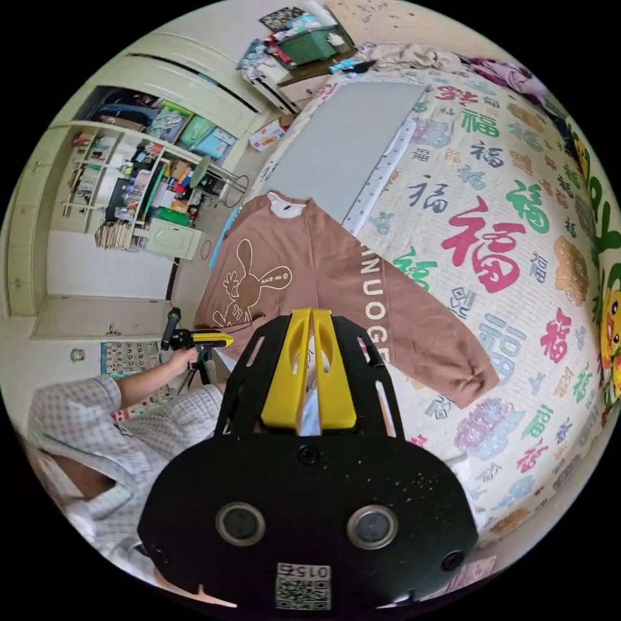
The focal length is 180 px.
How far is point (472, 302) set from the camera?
0.901ft

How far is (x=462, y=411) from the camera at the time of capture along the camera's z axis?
0.27 m

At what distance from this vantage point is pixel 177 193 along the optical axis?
145.8cm

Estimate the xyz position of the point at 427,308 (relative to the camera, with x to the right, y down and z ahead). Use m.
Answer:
(0.233, -0.014, 0.321)

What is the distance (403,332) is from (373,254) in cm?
18.5

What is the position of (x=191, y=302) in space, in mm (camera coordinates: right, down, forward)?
(-1474, -166, 1931)

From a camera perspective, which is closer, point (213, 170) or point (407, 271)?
point (407, 271)

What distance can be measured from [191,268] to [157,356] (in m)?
1.13

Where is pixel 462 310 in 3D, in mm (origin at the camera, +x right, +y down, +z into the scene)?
(298, -10, 286)

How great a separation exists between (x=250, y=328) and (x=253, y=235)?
13.41 inches

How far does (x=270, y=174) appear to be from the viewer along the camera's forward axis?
0.58 metres

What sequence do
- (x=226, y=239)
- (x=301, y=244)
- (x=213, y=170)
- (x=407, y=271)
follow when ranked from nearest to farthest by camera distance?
1. (x=407, y=271)
2. (x=301, y=244)
3. (x=226, y=239)
4. (x=213, y=170)

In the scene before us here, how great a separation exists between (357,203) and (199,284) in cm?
197.4

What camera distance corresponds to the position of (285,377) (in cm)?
7.4

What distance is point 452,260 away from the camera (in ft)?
0.97

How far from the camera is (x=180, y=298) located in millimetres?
2136

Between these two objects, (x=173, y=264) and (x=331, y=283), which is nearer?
(x=331, y=283)

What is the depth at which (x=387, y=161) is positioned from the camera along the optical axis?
356 mm

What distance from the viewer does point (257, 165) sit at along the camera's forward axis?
135.0 cm

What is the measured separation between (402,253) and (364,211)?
0.15 meters

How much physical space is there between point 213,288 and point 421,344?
80.8 centimetres

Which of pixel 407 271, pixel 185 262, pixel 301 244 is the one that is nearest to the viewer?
pixel 407 271

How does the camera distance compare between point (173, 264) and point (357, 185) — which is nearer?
point (357, 185)
